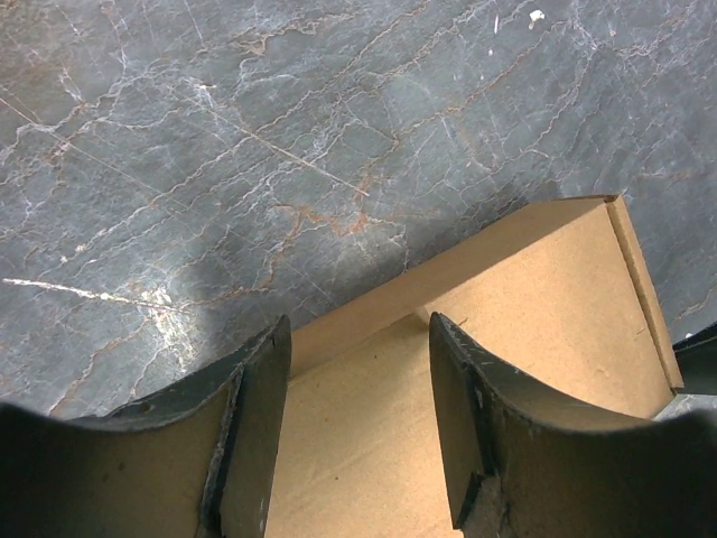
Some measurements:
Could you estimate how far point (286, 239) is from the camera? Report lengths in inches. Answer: 7.4
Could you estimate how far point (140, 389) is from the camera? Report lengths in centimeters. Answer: 17.7
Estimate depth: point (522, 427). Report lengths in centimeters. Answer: 6.2
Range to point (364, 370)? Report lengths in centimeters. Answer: 15.0
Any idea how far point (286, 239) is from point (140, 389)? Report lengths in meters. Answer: 0.085
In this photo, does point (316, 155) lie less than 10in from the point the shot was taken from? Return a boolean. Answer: true
